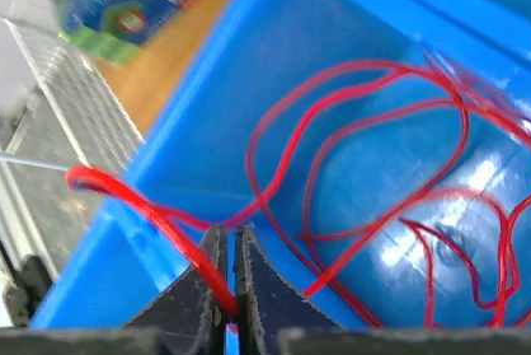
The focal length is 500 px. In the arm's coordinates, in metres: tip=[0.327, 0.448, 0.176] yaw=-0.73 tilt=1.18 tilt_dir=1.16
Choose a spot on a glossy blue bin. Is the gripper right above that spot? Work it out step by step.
Glossy blue bin: at (309, 10)
Going straight down, the gripper lands at: (403, 255)
Error right in the picture ≈ -0.009 m
Error up in the picture ≈ 0.114 m
Picture right, in the arm's axes = (cos(yaw), sin(yaw)) = (cos(-0.73), sin(-0.73)) = (0.745, -0.667)
Picture up, in the arm's axes = (-sin(yaw), cos(yaw)) = (0.667, 0.745)
Move = error right · picture right + error up · picture up = -0.009 · (0.745, -0.667) + 0.114 · (0.667, 0.745) = (0.069, 0.091) m
Target = tip + move = (0.327, 0.448) + (0.069, 0.091) = (0.396, 0.539) m
Distance to move = √(0.069² + 0.091²) = 0.114 m
Lined up (within 0.02 m)? 0.114 ≥ 0.02, so no
